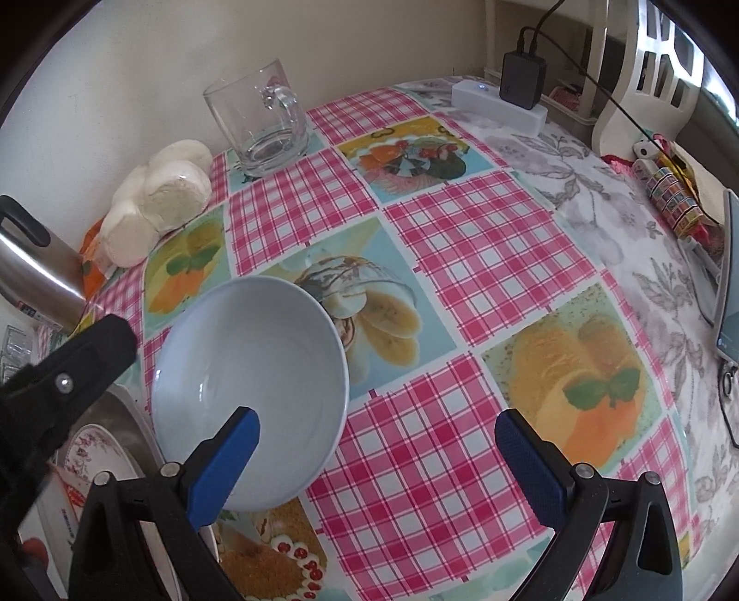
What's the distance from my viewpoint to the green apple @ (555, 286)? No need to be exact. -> I don't see any green apple in this image.
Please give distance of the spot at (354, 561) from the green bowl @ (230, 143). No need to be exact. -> I can't spot any green bowl.
Can you measure the spot at (502, 237) to the white bowl @ (249, 384)? No need to be exact. -> I get 19 centimetres.
